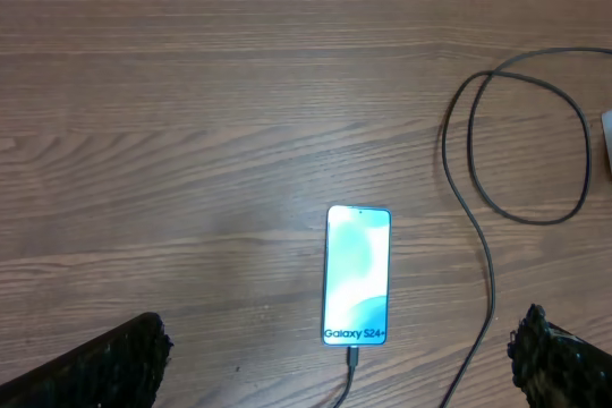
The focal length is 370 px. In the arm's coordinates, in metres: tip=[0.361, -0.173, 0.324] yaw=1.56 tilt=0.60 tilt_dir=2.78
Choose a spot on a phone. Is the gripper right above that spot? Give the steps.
Phone: pixel (341, 329)
Going straight down, the gripper lands at: (279, 263)
Gap right in the picture ≈ 0.072 m
Gap up in the picture ≈ -0.073 m
Picture right, in the arm's axes = (cos(yaw), sin(yaw)) = (cos(1.56), sin(1.56)) = (0.011, 1.000)
Picture up, in the arm's axes = (-sin(yaw), cos(yaw)) = (-1.000, 0.011)
Move = gap right × picture right + gap up × picture up = 0.072 × (0.011, 1.000) + (-0.073) × (-1.000, 0.011) = (0.074, 0.071) m
New position = tip + move = (0.361, -0.173) + (0.074, 0.071) = (0.435, -0.102) m
Distance to move = √(0.074² + 0.071²) = 0.103 m
Lined up (within 0.02 m)? 0.103 ≥ 0.02, so no
